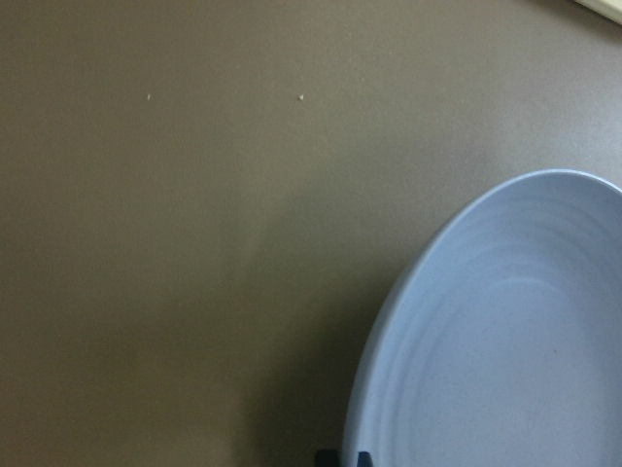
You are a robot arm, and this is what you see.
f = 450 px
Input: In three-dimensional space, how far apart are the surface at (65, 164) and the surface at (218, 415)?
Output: Estimated: 111 mm.
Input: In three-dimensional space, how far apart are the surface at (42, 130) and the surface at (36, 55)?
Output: Estimated: 30 mm.
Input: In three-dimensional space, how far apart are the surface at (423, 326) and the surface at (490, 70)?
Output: Estimated: 161 mm.
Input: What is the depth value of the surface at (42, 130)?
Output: Looks like 168 mm.
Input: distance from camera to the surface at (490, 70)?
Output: I'd estimate 259 mm.
